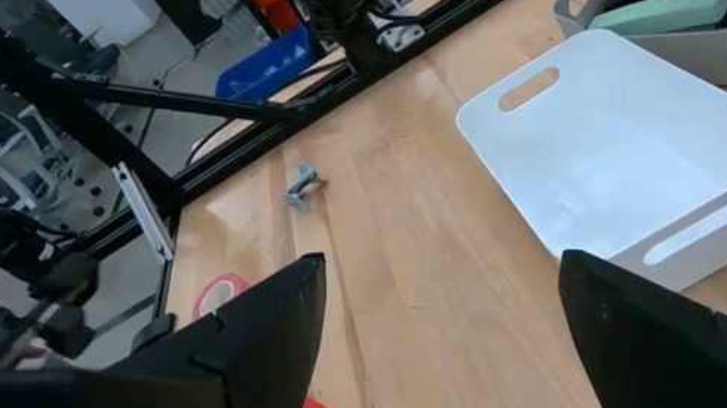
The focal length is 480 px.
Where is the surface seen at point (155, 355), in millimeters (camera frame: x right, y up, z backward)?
(-27, -19, -64)

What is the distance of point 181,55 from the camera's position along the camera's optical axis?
4379 millimetres

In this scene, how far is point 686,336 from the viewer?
0.065 m

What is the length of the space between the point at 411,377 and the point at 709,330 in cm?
30.8

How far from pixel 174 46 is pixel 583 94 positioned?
15.248 feet

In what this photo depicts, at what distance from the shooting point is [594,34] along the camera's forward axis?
0.364 metres

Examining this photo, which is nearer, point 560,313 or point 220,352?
point 220,352

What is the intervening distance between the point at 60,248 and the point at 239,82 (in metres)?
1.860

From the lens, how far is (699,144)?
0.315 meters

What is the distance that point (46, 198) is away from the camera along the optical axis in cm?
331.5

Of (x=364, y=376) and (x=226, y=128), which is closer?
(x=364, y=376)

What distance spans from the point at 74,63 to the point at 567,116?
5.338 m

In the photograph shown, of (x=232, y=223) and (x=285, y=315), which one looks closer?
(x=285, y=315)

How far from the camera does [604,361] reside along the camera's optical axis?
0.281ft

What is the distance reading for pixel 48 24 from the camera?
453.0 cm

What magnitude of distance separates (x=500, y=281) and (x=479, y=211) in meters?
0.077

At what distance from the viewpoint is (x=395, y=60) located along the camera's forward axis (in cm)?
67.1

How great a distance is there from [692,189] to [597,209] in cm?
6.4

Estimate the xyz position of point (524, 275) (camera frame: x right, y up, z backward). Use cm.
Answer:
(12.1, -5.3, -35.6)

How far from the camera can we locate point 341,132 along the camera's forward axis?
64.0cm

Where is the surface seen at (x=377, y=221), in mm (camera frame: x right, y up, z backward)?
(15, -18, -485)

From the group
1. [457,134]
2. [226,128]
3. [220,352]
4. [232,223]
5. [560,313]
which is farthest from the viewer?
[226,128]

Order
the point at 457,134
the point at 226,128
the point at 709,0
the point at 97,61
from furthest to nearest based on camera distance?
1. the point at 97,61
2. the point at 226,128
3. the point at 457,134
4. the point at 709,0
